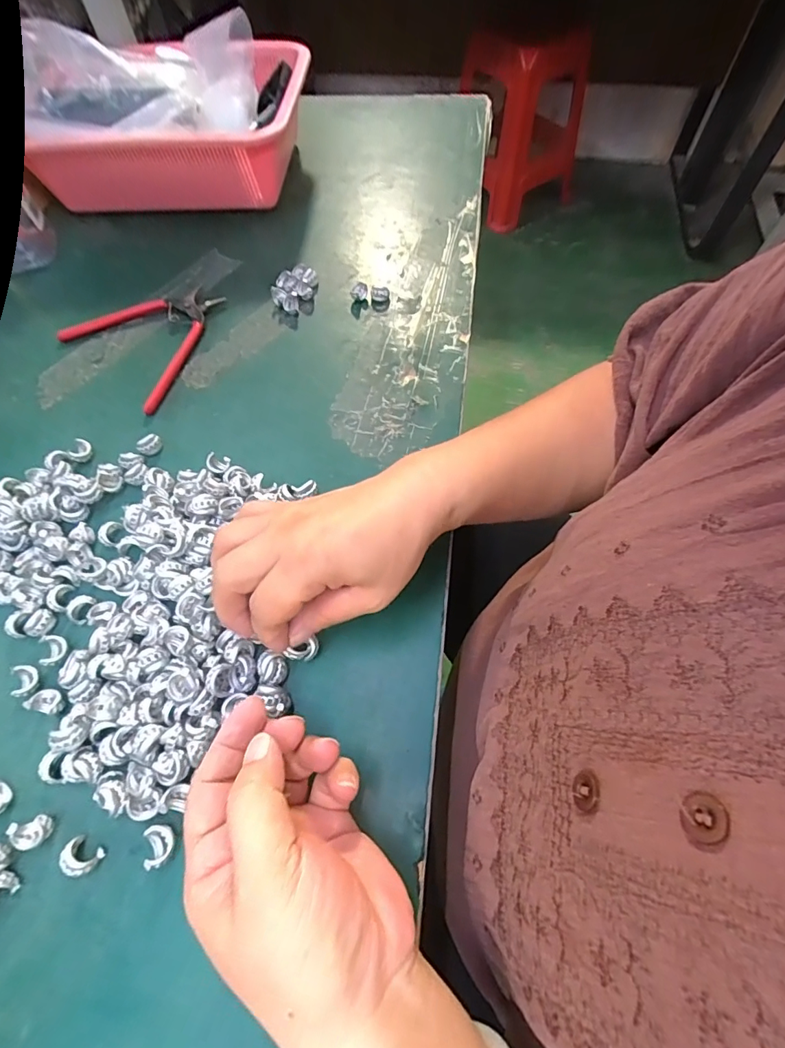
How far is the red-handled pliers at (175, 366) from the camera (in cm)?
40.9
